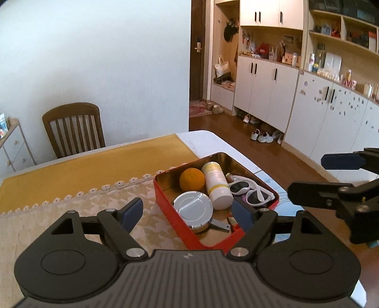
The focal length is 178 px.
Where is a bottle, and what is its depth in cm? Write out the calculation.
Location: (216, 182)
Endpoints: (206, 189), (226, 181)
Apparent span = √((226 - 206)² + (189 - 181)²) = 22 px
Real span ≈ 4.3 cm
Distance = focal length × real span / apparent span = 178 × 4.3 / 22 = 34.8 cm
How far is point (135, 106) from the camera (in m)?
1.16
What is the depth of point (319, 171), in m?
1.55
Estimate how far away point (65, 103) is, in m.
0.90
